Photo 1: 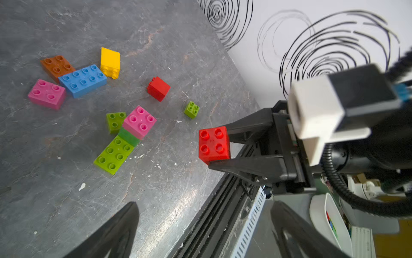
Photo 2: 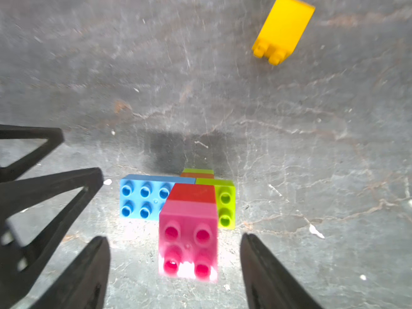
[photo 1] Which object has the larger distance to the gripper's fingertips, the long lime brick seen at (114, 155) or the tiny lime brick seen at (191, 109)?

the tiny lime brick

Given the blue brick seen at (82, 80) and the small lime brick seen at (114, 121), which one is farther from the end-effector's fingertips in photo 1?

the blue brick

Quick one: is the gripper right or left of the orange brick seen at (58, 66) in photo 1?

right

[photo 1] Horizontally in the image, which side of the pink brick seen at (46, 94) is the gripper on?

right

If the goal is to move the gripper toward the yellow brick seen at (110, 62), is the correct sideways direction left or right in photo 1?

left

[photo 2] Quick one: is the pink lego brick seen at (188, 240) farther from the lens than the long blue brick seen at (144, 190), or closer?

closer

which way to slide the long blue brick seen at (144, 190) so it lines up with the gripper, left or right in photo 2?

right

